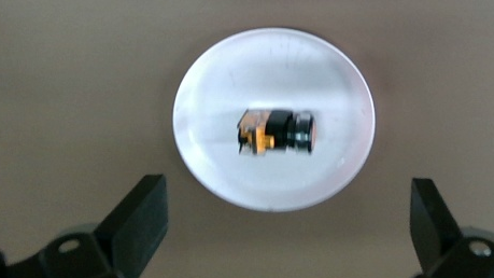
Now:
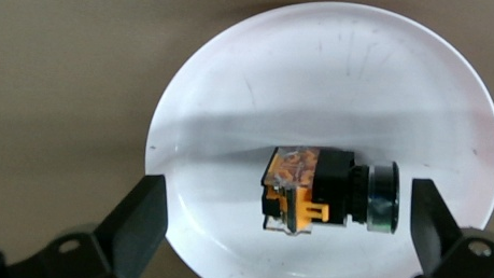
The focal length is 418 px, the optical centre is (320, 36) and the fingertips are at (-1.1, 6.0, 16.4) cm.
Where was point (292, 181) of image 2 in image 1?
[254, 126]
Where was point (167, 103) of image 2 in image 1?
[184, 86]
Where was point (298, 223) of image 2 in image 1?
[258, 148]
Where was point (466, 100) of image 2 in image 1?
[354, 82]
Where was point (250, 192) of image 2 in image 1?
[232, 134]
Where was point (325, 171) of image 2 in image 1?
[273, 120]
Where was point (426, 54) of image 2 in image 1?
[331, 56]
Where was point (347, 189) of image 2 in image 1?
[284, 129]
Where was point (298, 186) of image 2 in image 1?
[257, 128]
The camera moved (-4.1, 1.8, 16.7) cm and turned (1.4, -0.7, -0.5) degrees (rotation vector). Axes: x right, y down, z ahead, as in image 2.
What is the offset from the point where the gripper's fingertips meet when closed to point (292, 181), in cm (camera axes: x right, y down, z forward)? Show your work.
In image 1: (254, 126)
Lens distortion: small
With the camera's turn undone = (254, 126) rotated by (-1.4, 0.7, 0.5) degrees = (258, 136)
Disparity in y = 136 - 181 = -45 px
Pixels from centre = 136 - 36 = 100 px
Depth = (focal length * move down - pixels from centre * move ahead) / disparity = (418 * 1.8 - 100 * 16.7) / (-45) = (752.4 - 1670) / (-45) = -917.6 / (-45) = 20.4 cm
Right of the camera = (x - centre x) * depth / focal length = (292 - 320) * 20.4 / 418 = -1.4 cm
Down from the camera = (y - centre y) * depth / focal length = (181 - 36) * 20.4 / 418 = 7.1 cm
From the fingertips = (right, down, depth) - fingertips = (-1.4, 7.1, 20.4) - (-1.1, 6.0, 16.4) = (-0.3, 1.1, 4.0) cm
Is that point where the fingertips would close? no
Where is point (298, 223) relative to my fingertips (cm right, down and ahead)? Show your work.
In image 1: (258, 148)
Lens distortion: small
With the camera's turn undone = (258, 148) rotated by (-1.4, 0.7, 0.5) degrees = (262, 158)
Disparity in y = 158 - 223 = -65 px
Pixels from centre = 158 - 36 = 122 px
Depth = (focal length * move down - pixels from centre * move ahead) / disparity = (418 * 1.8 - 122 * 16.7) / (-65) = (752.4 - 2037.4) / (-65) = -1285 / (-65) = 19.8 cm
Right of the camera = (x - centre x) * depth / focal length = (298 - 320) * 19.8 / 418 = -1.0 cm
Down from the camera = (y - centre y) * depth / focal length = (223 - 36) * 19.8 / 418 = 8.9 cm
From the fingertips = (right, down, depth) - fingertips = (-1.0, 8.9, 19.8) - (-1.1, 6.0, 16.4) = (0.1, 2.9, 3.4) cm
Is that point where the fingertips would close? no
